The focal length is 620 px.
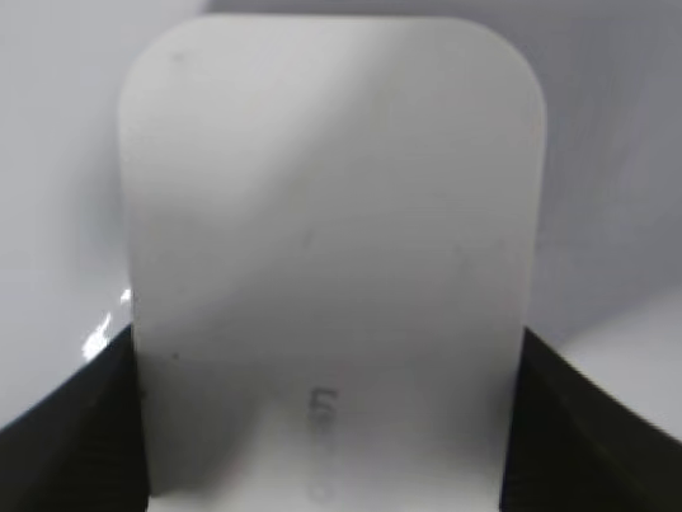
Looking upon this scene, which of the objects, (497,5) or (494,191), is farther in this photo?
(497,5)

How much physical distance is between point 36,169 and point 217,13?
0.203 feet

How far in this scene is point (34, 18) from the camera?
0.140m

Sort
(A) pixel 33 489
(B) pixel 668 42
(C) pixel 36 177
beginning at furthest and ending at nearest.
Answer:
(C) pixel 36 177 > (B) pixel 668 42 > (A) pixel 33 489

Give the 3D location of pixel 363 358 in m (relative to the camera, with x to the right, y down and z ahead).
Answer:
(0.003, 0.016, 0.096)

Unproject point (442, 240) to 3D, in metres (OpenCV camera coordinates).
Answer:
(0.015, -0.002, 0.092)

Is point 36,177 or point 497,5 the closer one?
point 497,5

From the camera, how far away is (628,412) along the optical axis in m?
0.085

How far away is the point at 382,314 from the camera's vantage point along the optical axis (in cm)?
9.5

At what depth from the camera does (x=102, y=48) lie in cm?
14.2

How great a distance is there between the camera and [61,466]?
0.242 ft

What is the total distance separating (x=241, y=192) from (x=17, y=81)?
9.1cm

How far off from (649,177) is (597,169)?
0.011 metres

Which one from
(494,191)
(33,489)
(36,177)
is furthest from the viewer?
(36,177)

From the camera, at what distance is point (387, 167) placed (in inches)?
3.49

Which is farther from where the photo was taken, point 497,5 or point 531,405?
point 497,5

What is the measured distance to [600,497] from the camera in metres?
0.071

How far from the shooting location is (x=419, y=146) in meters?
0.088

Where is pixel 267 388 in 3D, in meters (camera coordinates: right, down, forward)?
(-0.012, 0.021, 0.098)

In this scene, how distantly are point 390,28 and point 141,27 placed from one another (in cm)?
8.0

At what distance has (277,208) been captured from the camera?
0.091m

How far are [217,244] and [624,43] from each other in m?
0.097
